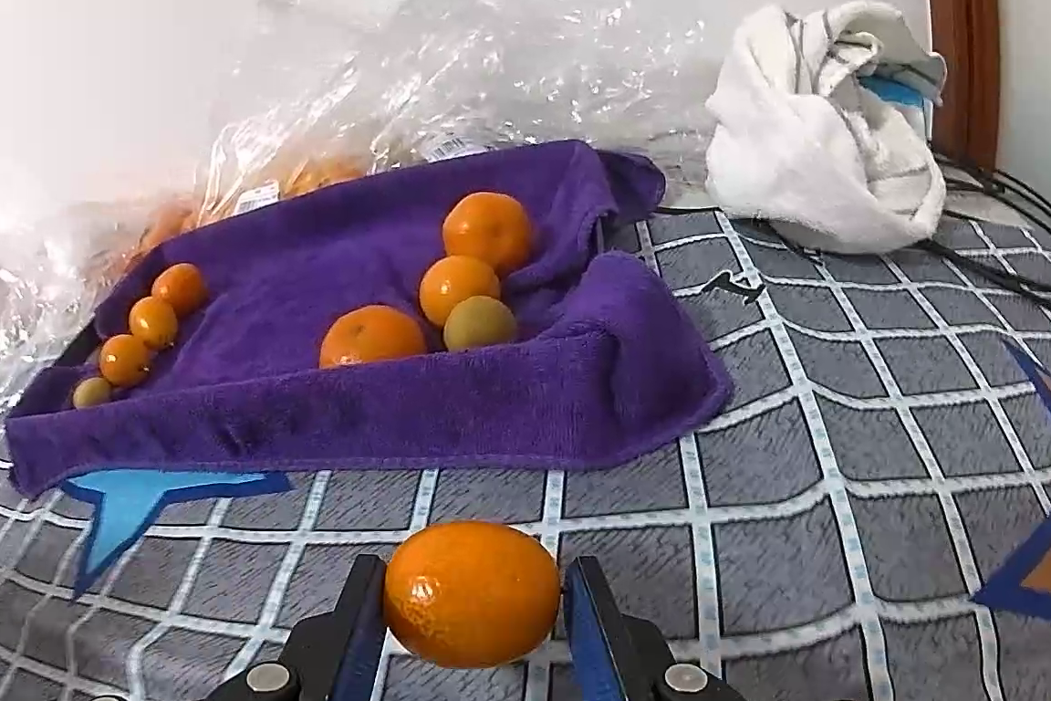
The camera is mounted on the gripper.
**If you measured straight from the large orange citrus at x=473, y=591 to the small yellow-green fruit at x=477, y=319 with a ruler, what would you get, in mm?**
about 122 mm

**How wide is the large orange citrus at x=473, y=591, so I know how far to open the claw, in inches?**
about 1.4 in

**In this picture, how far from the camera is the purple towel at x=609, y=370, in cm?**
about 16.3 cm

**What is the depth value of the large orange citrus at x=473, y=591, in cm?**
about 10.3 cm

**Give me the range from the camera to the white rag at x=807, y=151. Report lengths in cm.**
about 19.5 cm

